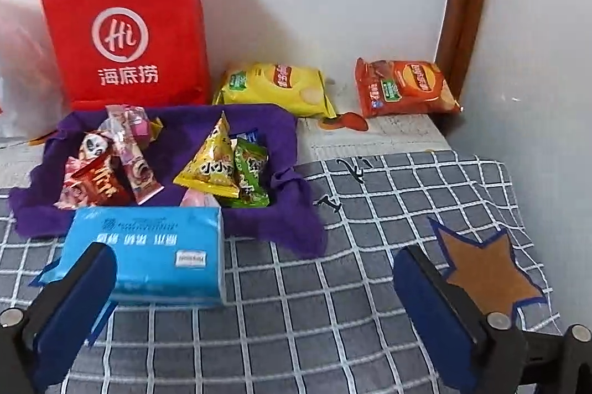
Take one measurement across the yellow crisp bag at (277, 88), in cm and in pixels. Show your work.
Actual span ≈ 16.3 cm
Edge pixels: (223, 81), (326, 95)
Apparent span = √((326 − 223)² + (95 − 81)²) = 104 px
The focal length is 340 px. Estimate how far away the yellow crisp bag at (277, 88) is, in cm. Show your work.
Depth = focal length × actual span / apparent span = 340 × 16.3 / 104 = 53.3 cm
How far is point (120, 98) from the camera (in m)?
0.491
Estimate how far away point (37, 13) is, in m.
0.483
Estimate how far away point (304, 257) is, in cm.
34.0
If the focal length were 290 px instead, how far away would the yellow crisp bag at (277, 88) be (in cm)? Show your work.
Depth = focal length × actual span / apparent span = 290 × 16.3 / 104 = 45.5 cm
